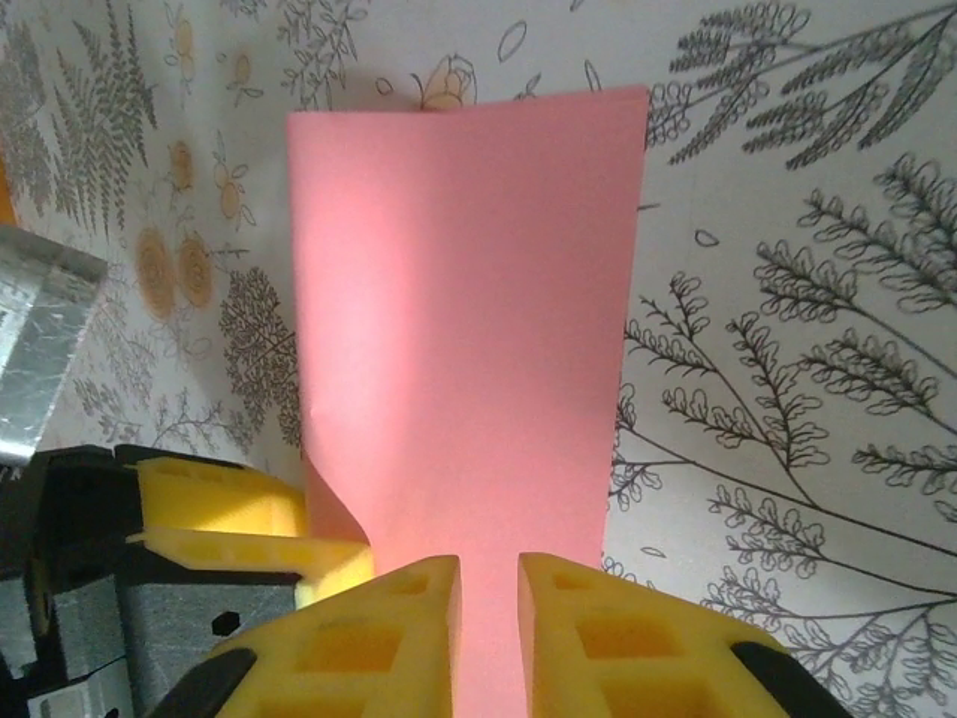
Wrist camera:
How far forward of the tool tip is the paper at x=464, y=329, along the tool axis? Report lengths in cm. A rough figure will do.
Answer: 6cm
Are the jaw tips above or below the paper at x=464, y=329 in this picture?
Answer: below
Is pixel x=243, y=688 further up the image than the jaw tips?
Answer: no
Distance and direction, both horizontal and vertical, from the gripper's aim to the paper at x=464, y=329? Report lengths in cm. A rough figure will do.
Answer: left by 1cm and up by 2cm
